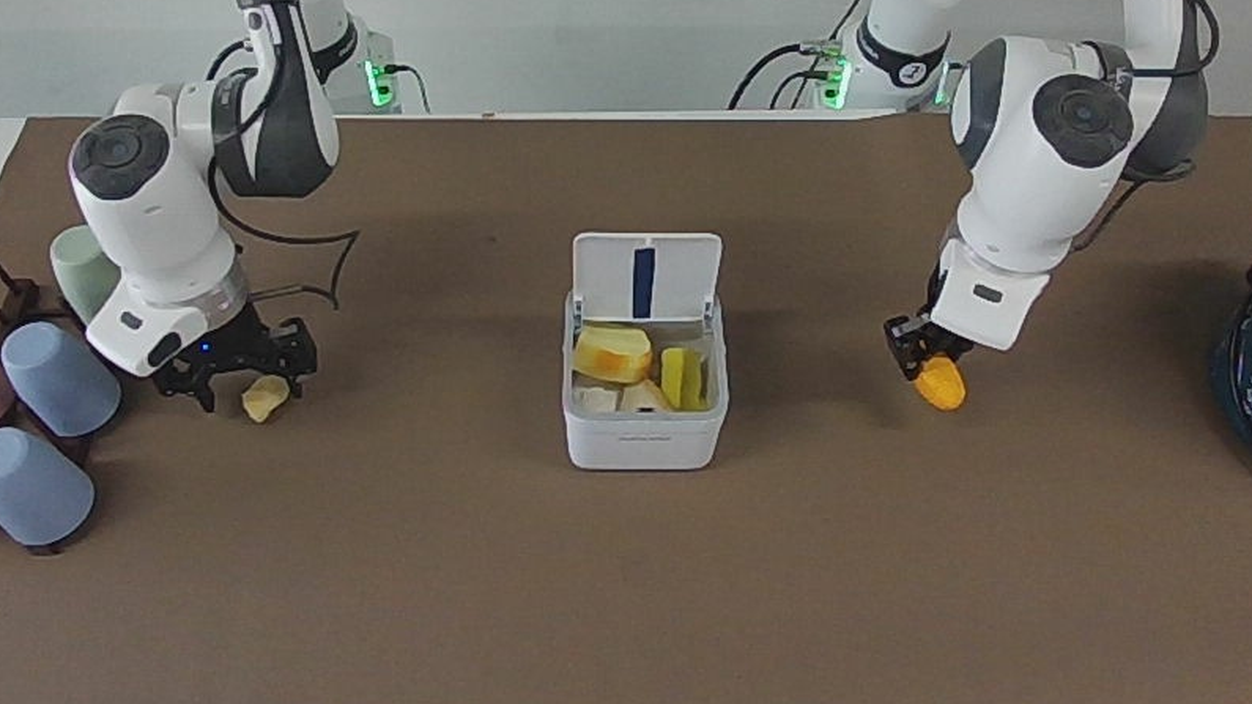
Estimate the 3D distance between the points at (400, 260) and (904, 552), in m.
0.622
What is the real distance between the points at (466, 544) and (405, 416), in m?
0.156
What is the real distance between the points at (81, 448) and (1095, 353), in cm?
104.7
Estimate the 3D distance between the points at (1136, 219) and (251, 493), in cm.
104.1
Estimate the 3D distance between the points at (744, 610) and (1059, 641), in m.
0.281
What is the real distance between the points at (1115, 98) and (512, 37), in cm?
144.9
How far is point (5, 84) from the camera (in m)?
1.937
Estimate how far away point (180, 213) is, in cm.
71.3
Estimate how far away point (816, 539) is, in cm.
91.9
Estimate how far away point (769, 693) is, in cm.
83.6
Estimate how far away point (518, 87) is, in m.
2.032
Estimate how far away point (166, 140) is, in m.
0.699
